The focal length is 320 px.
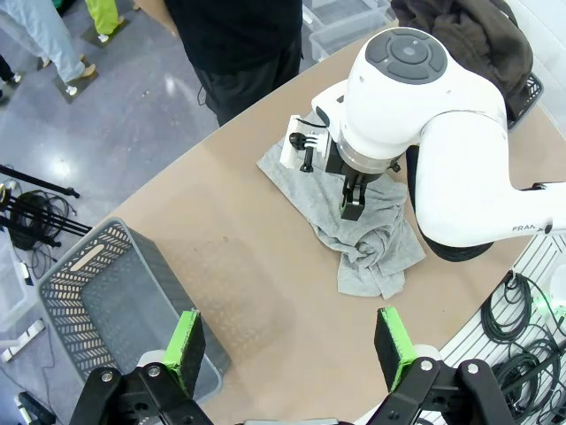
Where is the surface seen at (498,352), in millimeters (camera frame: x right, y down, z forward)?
(542, 348, 619)

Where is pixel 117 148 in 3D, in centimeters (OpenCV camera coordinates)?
(-91.4, -36.3, 158.4)

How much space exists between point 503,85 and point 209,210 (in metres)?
0.566

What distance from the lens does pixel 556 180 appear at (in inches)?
22.34

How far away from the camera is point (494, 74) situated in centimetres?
41.4

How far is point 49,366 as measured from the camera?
4.340 ft

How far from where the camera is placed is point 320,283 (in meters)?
0.539

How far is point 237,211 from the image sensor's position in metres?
0.573

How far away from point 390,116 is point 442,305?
414 mm

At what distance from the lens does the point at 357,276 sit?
528 millimetres

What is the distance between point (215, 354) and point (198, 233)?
21.9 cm

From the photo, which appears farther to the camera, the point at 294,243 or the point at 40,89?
the point at 40,89

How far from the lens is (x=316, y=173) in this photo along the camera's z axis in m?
0.556

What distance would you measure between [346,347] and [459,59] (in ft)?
1.696

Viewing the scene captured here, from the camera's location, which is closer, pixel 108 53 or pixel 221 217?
pixel 221 217

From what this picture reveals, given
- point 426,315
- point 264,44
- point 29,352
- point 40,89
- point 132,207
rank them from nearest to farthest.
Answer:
point 426,315, point 132,207, point 264,44, point 29,352, point 40,89

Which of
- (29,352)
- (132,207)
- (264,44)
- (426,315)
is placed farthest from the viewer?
(29,352)

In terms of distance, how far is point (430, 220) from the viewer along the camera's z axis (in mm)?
258

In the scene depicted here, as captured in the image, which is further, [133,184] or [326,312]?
[133,184]

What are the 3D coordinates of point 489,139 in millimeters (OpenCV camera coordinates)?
(178, -64, 230)

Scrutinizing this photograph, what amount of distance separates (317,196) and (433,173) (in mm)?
307

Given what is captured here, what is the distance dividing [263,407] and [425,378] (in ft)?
1.654

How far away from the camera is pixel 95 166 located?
61.68 inches
